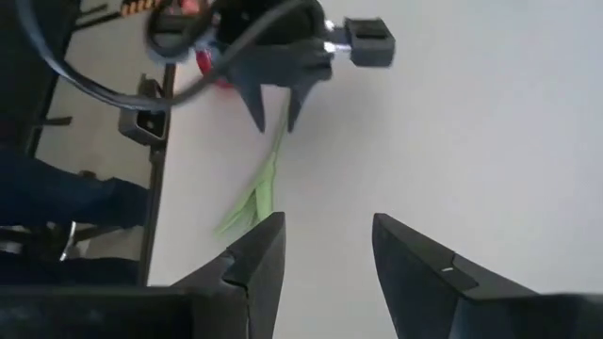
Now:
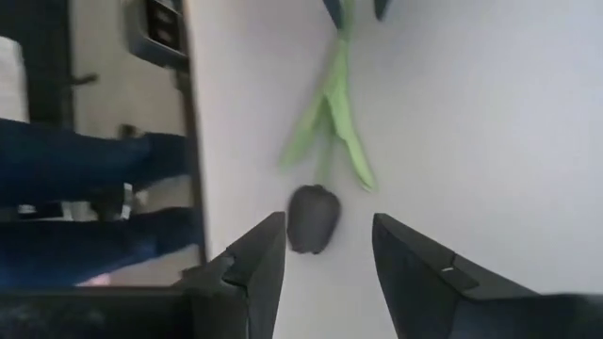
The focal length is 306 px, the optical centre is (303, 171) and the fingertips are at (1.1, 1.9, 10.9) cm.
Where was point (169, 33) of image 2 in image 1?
[153, 122]
